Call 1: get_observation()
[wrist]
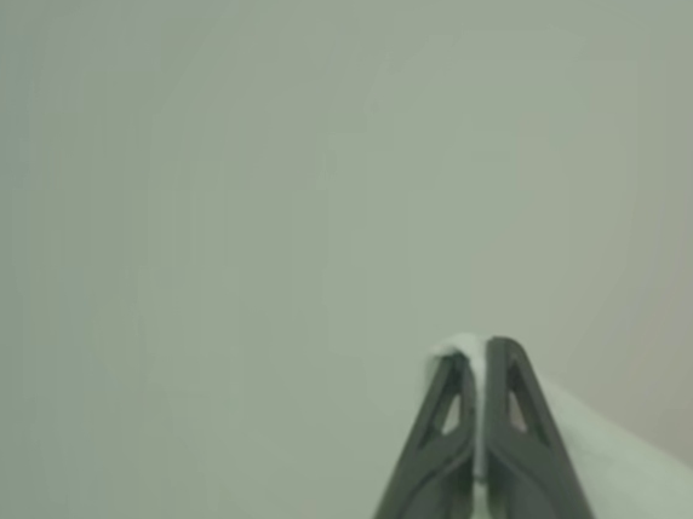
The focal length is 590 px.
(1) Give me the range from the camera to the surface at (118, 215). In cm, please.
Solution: 36.4 cm
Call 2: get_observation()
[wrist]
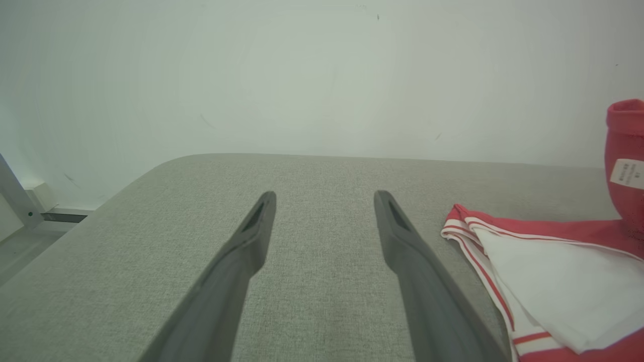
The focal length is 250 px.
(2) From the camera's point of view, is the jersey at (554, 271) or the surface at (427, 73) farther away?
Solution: The surface at (427, 73)
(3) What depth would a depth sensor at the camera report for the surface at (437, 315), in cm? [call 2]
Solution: 6.2 cm
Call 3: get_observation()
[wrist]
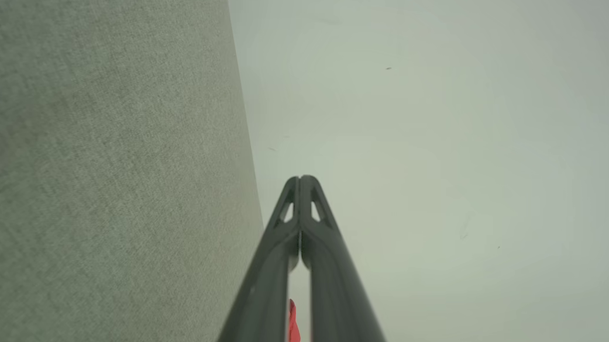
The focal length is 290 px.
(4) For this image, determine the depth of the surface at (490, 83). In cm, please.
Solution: 39.9 cm
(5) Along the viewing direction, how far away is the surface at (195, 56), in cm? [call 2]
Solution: 54.5 cm
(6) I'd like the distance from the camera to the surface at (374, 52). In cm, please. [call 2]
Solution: 53.5 cm
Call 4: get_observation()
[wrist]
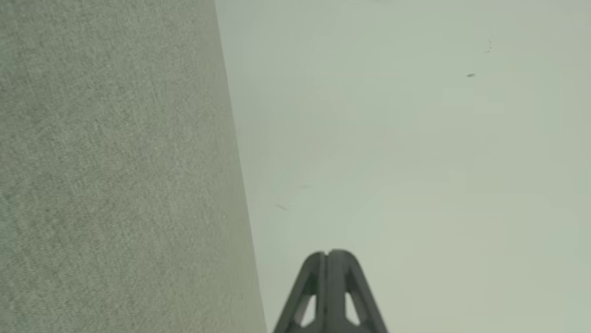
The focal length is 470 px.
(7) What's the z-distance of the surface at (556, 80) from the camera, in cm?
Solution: 35.3 cm
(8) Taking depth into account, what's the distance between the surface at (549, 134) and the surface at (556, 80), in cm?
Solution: 3.9 cm
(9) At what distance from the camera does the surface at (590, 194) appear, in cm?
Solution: 37.3 cm
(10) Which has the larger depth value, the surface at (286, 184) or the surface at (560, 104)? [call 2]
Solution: The surface at (560, 104)
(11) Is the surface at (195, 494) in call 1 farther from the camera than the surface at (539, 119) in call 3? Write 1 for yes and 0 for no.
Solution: 0
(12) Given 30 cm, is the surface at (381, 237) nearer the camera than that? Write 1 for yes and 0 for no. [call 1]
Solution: 0
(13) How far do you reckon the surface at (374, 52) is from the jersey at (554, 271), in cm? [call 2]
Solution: 50.7 cm
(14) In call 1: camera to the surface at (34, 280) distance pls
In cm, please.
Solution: 35.9 cm
